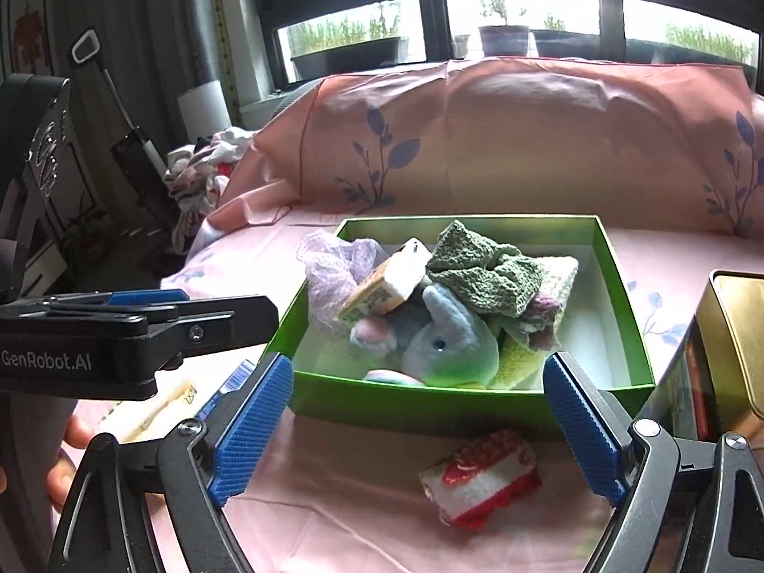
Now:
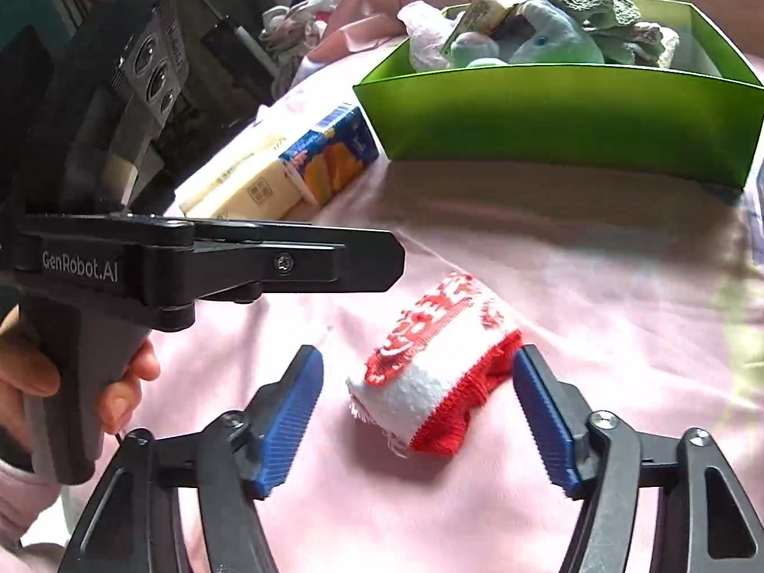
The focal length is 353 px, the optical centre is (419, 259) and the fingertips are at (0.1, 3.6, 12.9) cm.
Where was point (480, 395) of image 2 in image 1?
out of view
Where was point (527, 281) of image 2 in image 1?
[426, 557]
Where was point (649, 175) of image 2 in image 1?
[532, 444]
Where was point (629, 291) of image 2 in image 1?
[506, 558]
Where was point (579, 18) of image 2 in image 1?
[479, 311]
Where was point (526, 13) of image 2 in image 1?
[426, 302]
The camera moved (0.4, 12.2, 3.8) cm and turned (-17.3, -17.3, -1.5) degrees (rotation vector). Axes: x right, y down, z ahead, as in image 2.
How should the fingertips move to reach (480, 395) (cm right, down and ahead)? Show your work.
Same point in image 1: out of view, so can't triangulate
Depth by eye ≈ 12.2 cm
Right of the camera ≈ 2.3 cm
Down from the camera ≈ 5.0 cm
From the fingertips = (right, down, depth) - fingertips = (2.3, 5.0, 12.2) - (0.1, 3.6, 12.9) = (2.2, 1.4, -0.7) cm
Between the fingers? maybe
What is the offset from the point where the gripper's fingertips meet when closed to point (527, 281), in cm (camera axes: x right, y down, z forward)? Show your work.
Same point in image 1: (426, 557)
Lens distortion: too large to triangulate
Depth by eye ≈ 16.5 cm
Right of the camera ≈ 5.2 cm
Down from the camera ≈ 1.1 cm
From the fingertips = (right, down, depth) - fingertips = (5.2, 1.1, 16.5) - (0.1, 3.6, 12.9) = (5.1, -2.5, 3.6) cm
Between the fingers? no
